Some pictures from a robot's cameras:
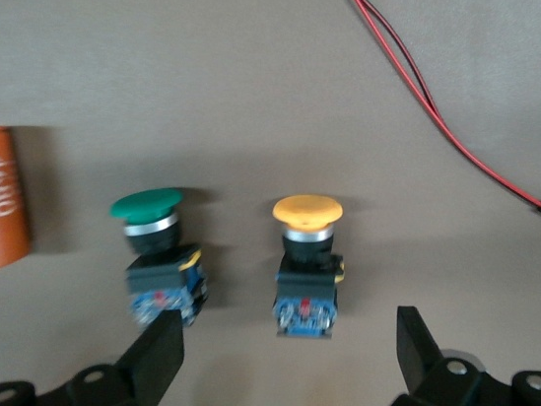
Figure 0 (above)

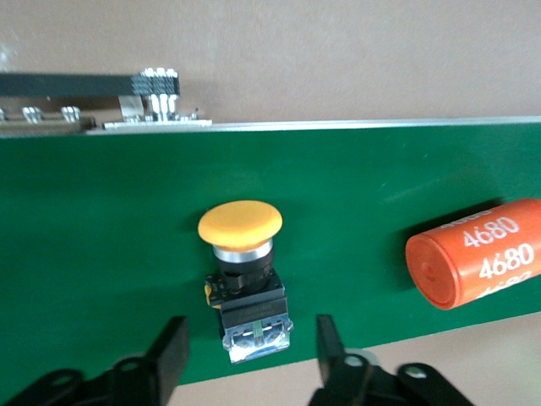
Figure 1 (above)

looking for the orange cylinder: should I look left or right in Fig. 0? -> left
